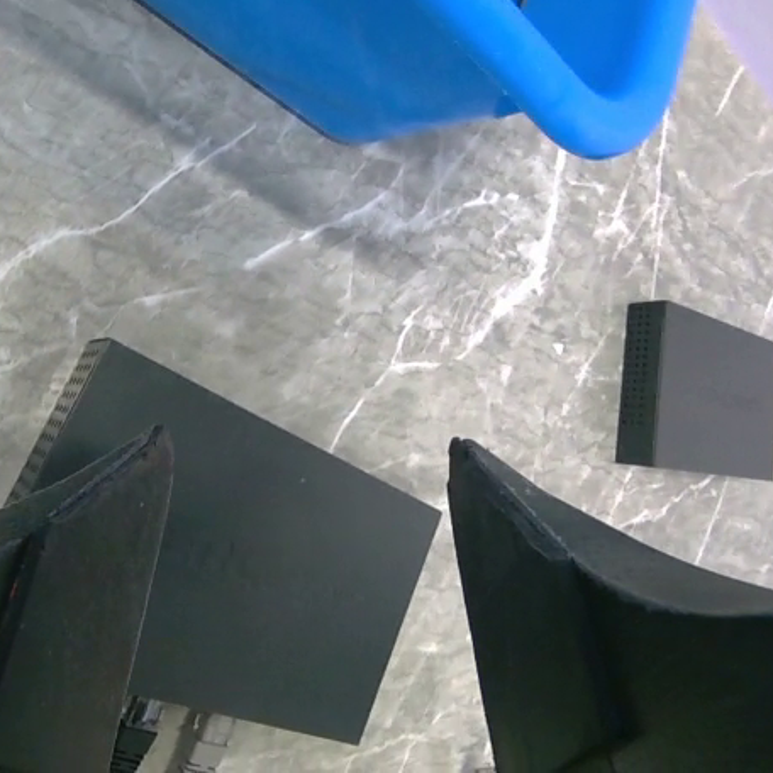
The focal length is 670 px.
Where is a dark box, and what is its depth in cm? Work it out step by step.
Position in the image: (700, 375)
Opposite edges: (694, 470), (707, 318)
Apparent size = √((707 - 694)² + (470 - 318)²) = 153 px
Actual size ≈ 9.6 cm
Distance from the camera = focal length · actual size / apparent size = 670 · 9.6 / 153 = 42.0 cm
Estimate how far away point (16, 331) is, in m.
0.215
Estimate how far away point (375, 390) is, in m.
0.298
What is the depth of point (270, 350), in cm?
26.8
